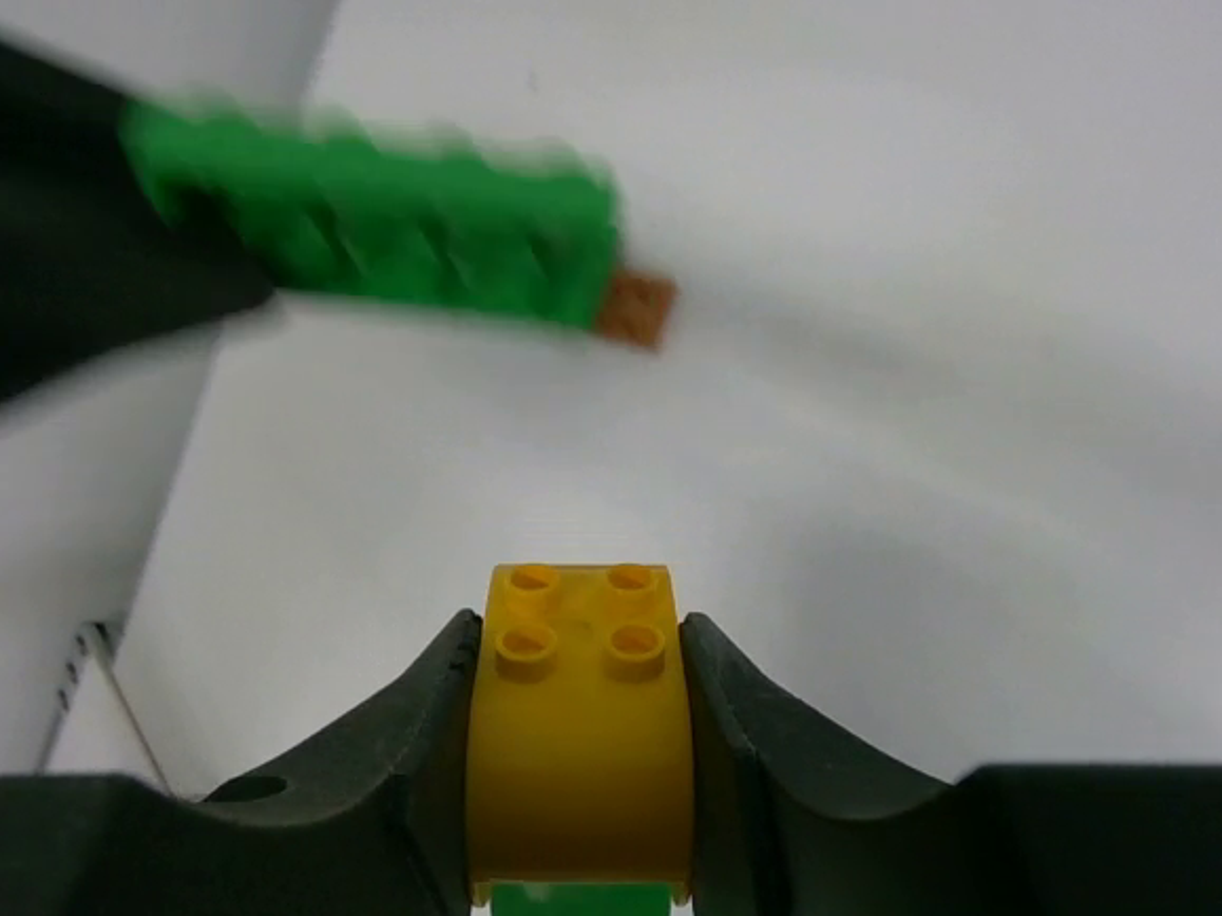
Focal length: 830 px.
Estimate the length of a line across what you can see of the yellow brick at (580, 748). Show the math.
True size ≈ 5.0 cm
Opposite edges: (580, 566), (580, 881)
Size in the image = 881 - 566 = 315 px
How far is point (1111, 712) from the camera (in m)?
0.243
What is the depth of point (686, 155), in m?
0.363
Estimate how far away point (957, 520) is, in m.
0.276
